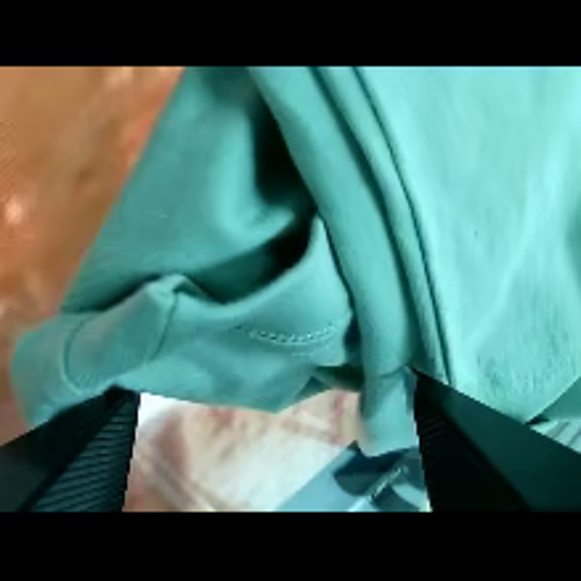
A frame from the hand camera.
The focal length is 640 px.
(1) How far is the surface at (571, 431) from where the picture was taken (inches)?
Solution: Estimated at 19.7 inches.
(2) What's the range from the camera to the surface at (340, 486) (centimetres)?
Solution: Roughly 33.3 centimetres.
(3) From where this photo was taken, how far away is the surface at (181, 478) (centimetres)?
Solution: About 23.0 centimetres.
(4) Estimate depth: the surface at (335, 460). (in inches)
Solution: Depth: 12.4 inches.
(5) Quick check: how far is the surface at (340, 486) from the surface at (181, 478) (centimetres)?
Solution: Roughly 12.7 centimetres.
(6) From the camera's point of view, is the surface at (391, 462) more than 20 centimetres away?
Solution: yep
